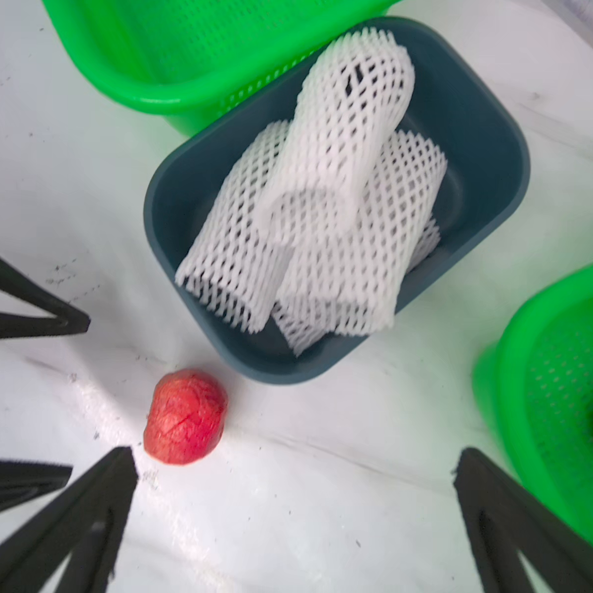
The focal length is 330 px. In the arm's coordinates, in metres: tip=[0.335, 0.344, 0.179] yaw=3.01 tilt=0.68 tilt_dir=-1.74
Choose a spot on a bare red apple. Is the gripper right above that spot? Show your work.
Bare red apple: at (185, 417)
Where the gripper would land: (289, 405)
Gap right in the picture ≈ -0.064 m
Gap up in the picture ≈ -0.001 m
Picture right, in the arm's axes = (cos(yaw), sin(yaw)) = (cos(3.01), sin(3.01)) = (-0.991, 0.131)
Picture up, in the arm's axes = (-sin(yaw), cos(yaw)) = (-0.131, -0.991)
Move = gap right × picture right + gap up × picture up = -0.064 × (-0.991, 0.131) + (-0.001) × (-0.131, -0.991) = (0.064, -0.007) m
New position = tip + move = (0.335, 0.344) + (0.064, -0.007) = (0.399, 0.337) m
Distance to move = √(0.064² + (-0.007)²) = 0.064 m
Lined up (within 0.02 m)? 0.064 ≥ 0.02, so no
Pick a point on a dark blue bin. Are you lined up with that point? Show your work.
Dark blue bin: at (493, 153)
Where the gripper would land: (289, 405)
Gap right in the picture ≈ 0.146 m
Gap up in the picture ≈ 0.169 m
Picture right, in the arm's axes = (cos(yaw), sin(yaw)) = (cos(3.01), sin(3.01)) = (-0.991, 0.131)
Picture up, in the arm's axes = (-sin(yaw), cos(yaw)) = (-0.131, -0.991)
Move = gap right × picture right + gap up × picture up = 0.146 × (-0.991, 0.131) + 0.169 × (-0.131, -0.991) = (-0.167, -0.148) m
New position = tip + move = (0.335, 0.344) + (-0.167, -0.148) = (0.168, 0.196) m
Distance to move = √((-0.167)² + (-0.148)²) = 0.223 m
Lined up (within 0.02 m)? 0.223 ≥ 0.02, so no
